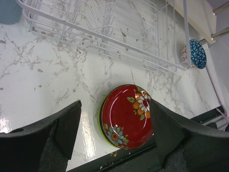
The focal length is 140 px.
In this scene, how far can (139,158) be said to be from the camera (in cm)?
37.5

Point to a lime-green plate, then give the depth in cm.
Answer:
(99,122), 32.3 cm

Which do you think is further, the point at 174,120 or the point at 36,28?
the point at 36,28

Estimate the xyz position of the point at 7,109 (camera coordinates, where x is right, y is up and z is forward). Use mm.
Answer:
(-204, -43, 258)

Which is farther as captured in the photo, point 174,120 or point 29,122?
point 29,122

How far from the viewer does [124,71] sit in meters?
0.406

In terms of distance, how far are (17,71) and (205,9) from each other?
74.8 cm

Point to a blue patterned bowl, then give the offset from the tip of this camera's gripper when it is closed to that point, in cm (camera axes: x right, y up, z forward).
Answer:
[193, 54], offset (31.3, 15.1, 41.3)

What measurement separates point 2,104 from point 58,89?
0.101 m

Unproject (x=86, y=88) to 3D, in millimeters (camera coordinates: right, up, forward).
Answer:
(-74, -5, 340)

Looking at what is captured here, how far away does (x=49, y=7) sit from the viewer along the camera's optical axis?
334mm

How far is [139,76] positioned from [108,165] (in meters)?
0.258

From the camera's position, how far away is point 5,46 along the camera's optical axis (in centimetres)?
27.5

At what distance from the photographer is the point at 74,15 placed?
35.8 cm

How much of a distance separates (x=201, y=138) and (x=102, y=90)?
0.312 meters

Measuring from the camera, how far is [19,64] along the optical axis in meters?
0.282

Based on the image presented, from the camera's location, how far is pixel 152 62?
0.473 metres

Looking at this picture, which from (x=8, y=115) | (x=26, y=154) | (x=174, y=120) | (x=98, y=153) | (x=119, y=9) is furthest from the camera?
(x=119, y=9)

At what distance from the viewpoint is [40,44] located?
12.10 inches
